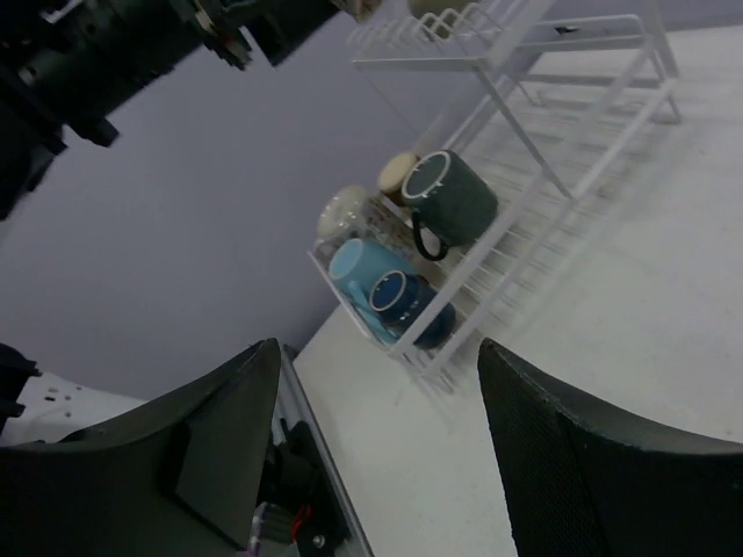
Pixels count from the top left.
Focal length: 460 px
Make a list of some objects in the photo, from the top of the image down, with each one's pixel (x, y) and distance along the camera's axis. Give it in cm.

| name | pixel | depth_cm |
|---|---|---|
| white dish rack | [546, 145] | 61.9 |
| dark green mug | [442, 193] | 51.1 |
| light blue mug | [359, 263] | 51.2 |
| dark blue mug | [398, 297] | 46.1 |

